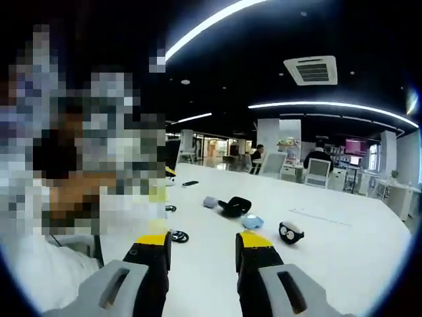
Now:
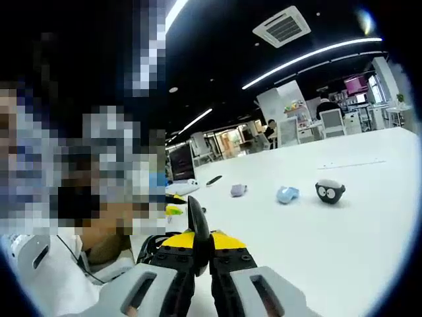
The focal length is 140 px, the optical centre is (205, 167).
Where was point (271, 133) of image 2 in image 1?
[257, 158]
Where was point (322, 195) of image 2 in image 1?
[282, 234]
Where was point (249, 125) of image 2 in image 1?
[240, 142]
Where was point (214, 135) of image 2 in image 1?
[203, 138]
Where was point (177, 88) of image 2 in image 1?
[189, 82]
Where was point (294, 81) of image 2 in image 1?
[299, 120]
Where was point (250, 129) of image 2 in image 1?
[239, 146]
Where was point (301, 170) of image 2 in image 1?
[272, 205]
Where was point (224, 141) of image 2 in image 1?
[210, 147]
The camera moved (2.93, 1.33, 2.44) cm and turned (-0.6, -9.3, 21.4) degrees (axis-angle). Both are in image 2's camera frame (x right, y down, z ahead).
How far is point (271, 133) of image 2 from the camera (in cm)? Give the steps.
In image 1: (257, 158)
Lens distortion: too large to triangulate
Depth ~ 340.4 cm
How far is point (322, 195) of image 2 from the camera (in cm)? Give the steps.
In image 1: (282, 234)
Lens distortion: too large to triangulate
Depth ~ 21.0 cm
